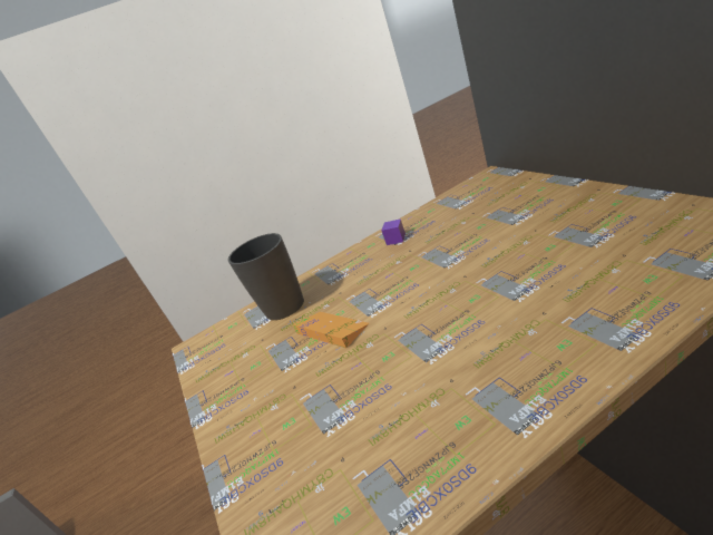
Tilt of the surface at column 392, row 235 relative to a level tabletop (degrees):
90
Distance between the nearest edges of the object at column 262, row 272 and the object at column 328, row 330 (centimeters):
4.7
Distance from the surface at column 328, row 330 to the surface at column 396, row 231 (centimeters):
26.7
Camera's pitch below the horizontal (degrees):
27
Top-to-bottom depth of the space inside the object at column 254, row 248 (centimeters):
12.0
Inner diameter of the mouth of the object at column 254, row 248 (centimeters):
8.8
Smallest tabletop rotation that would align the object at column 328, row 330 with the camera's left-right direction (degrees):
40
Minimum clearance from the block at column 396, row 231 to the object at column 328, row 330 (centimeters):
20.3
